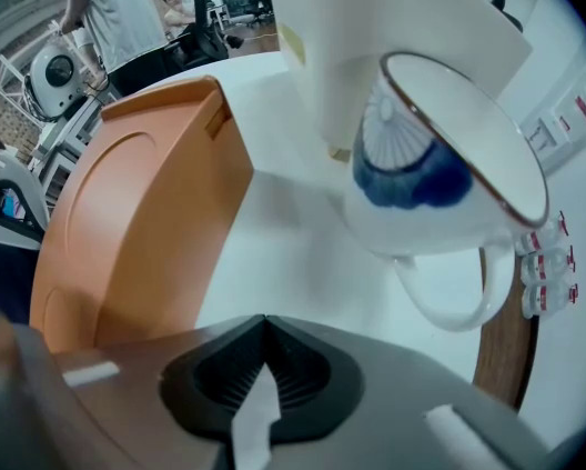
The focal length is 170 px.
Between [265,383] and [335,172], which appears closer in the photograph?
[265,383]

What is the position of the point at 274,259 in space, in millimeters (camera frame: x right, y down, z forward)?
(-13, 17, 116)

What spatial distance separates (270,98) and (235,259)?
194 millimetres

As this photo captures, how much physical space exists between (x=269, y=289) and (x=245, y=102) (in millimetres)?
212

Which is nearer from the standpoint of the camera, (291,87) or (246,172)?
(246,172)

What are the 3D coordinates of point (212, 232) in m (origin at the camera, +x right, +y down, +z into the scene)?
(-0.054, -0.002, 0.103)

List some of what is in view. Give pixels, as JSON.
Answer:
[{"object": "cup", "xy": [437, 179]}]

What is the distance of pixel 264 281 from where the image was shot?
112 mm

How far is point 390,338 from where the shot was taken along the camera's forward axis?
10.0 cm

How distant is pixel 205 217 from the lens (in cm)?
9.3

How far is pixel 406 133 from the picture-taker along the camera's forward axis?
0.037 metres

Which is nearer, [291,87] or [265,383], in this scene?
[265,383]

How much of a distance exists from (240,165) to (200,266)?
0.078 m

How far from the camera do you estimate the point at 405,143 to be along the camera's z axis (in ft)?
0.127

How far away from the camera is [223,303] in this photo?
0.351 feet

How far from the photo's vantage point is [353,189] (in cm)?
7.9

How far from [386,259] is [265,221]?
0.308ft

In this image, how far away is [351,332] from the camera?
10.0 cm
